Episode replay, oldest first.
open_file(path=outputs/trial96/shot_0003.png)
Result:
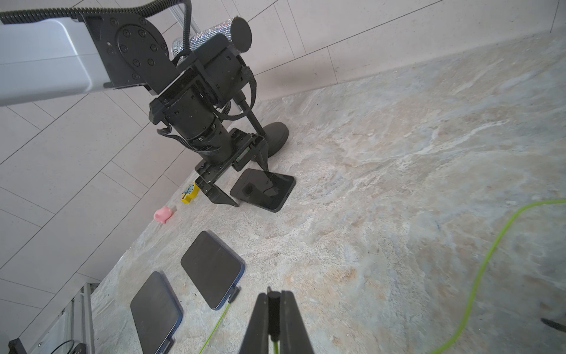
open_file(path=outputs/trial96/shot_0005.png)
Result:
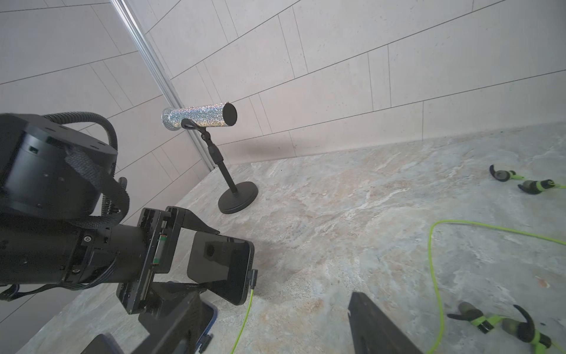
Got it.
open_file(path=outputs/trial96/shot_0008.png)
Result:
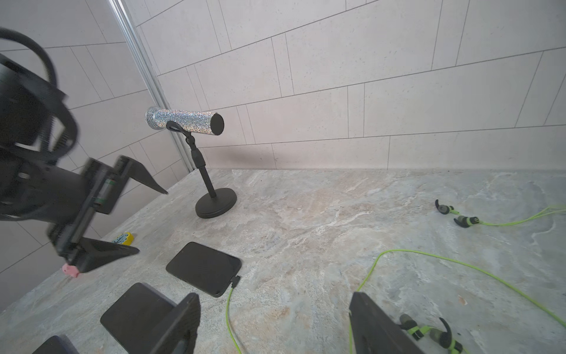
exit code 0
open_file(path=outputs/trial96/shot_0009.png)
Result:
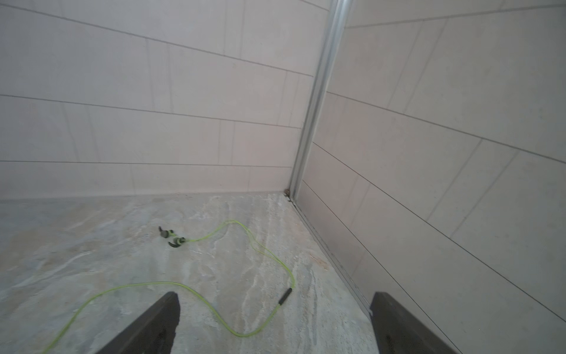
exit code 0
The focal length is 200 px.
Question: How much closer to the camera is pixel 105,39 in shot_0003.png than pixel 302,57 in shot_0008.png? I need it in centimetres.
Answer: 26.7 cm.

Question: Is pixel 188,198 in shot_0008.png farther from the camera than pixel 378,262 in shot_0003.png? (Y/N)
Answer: Y.

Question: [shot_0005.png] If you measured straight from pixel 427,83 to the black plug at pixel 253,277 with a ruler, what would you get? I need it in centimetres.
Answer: 46.9 cm.

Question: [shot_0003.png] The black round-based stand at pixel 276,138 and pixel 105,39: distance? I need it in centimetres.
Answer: 30.6 cm.

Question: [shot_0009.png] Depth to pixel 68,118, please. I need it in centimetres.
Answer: 39.2 cm.

